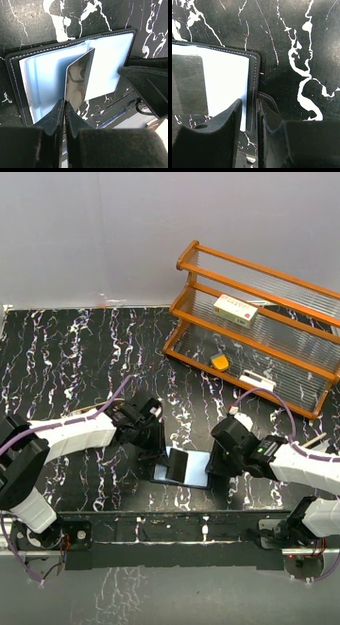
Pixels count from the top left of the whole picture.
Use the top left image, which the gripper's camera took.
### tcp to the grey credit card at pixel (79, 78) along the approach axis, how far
~2.0 centimetres

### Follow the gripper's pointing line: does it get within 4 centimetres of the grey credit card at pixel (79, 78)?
yes

